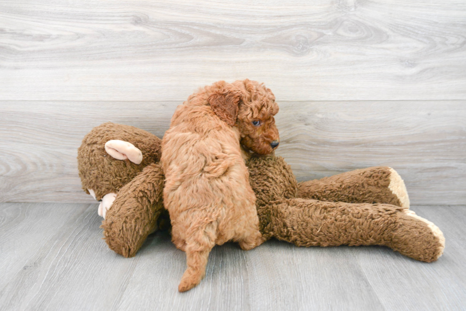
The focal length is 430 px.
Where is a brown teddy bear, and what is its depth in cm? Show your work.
Pixel: (271, 188)
Opposite edges: (80, 174), (440, 230)
Span in pixels = √((440 - 80)² + (230 - 174)²) = 364 px
True span ≈ 63.0 cm
Distance from the camera = focal length · true span / span in pixels = 430 · 63.0 / 364 = 74.4 cm
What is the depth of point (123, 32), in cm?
82.2
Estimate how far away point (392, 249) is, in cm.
72.9
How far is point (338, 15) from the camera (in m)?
0.81
